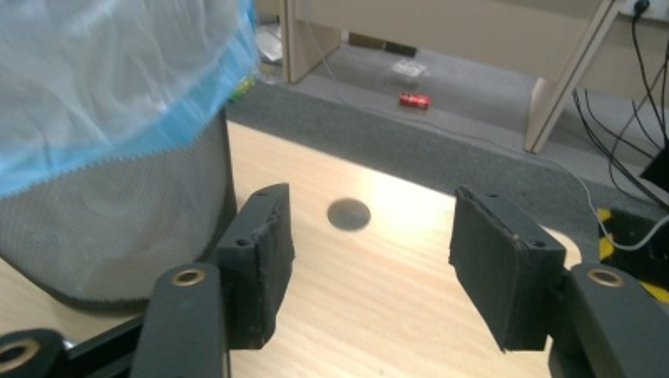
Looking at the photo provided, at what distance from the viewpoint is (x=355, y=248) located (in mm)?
383

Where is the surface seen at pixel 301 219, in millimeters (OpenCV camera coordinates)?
(-36, 34, 406)

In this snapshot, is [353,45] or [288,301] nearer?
[288,301]

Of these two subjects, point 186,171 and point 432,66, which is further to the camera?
point 432,66

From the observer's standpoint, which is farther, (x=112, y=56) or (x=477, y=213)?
(x=112, y=56)

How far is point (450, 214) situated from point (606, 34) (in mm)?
1220

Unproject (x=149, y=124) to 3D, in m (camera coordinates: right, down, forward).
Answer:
(-0.090, -0.031, 0.177)

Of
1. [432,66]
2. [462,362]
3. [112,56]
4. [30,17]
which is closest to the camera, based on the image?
[30,17]

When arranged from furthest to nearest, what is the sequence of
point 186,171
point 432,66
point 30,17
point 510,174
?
1. point 432,66
2. point 510,174
3. point 186,171
4. point 30,17

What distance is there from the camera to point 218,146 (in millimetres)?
290

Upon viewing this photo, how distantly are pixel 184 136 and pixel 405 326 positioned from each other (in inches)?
9.81

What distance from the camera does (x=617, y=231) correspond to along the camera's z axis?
1256mm

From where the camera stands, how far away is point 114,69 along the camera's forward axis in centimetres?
16.2

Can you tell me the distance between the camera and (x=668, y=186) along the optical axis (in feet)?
3.979

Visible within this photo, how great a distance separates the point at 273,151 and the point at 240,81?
26.2 centimetres

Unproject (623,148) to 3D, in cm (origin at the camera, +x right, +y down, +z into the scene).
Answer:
(129.0, -18.4, 159.5)

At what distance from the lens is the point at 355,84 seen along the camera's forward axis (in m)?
1.875

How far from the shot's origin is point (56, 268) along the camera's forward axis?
10.35 inches

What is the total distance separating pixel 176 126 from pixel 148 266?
15.1 cm

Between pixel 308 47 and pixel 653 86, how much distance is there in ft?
4.670

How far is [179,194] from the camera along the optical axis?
26.8cm

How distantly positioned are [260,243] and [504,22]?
1.490m

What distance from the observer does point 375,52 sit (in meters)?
2.128
